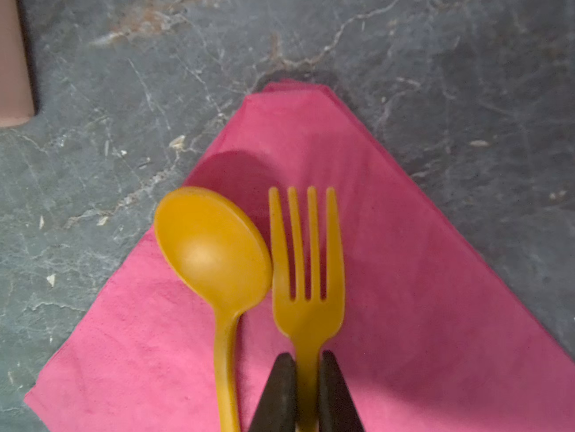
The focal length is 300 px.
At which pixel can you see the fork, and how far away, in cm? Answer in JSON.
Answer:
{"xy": [306, 313], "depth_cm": 9.2}

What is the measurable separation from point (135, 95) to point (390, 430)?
142 millimetres

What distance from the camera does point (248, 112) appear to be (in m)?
0.091

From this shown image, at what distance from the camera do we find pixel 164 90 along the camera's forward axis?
4.16 inches

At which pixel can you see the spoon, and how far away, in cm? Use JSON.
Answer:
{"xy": [212, 253], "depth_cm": 9.8}

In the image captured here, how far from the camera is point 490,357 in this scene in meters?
0.087

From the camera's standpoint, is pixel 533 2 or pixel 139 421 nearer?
pixel 533 2

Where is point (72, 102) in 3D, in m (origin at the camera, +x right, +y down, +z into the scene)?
(-0.082, -0.041, 0.118)

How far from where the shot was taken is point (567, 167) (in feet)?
0.243

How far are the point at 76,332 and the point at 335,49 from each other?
151 mm

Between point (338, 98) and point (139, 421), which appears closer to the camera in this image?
point (338, 98)

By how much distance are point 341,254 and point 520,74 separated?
66 mm

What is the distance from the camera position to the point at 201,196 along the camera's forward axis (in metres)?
0.090

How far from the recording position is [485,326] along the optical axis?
8.6 centimetres

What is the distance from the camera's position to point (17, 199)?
138mm

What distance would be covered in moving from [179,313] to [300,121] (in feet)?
0.270

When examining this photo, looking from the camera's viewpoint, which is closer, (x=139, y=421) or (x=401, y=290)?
(x=401, y=290)

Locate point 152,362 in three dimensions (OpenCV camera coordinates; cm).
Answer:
(-5.5, 5.6, 12.8)

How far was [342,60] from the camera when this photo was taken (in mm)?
86
